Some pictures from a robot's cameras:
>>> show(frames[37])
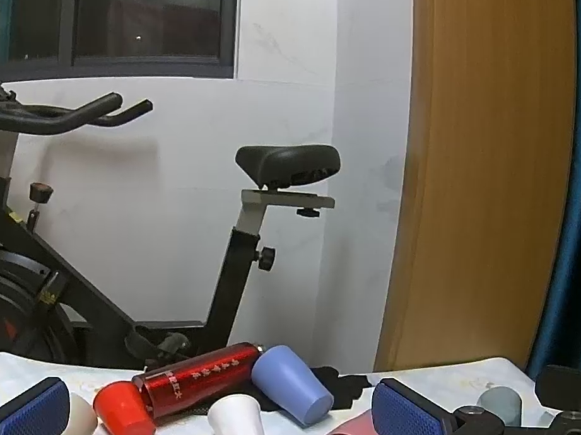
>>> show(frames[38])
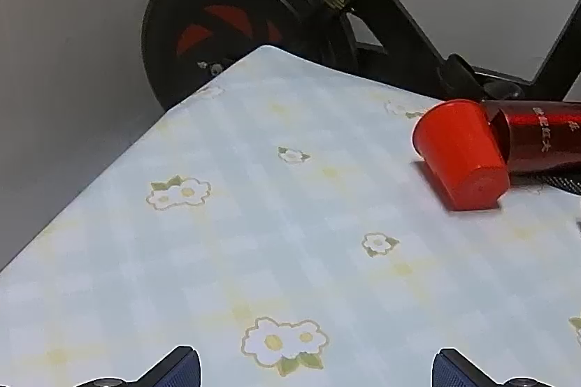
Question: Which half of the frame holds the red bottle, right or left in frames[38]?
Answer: right

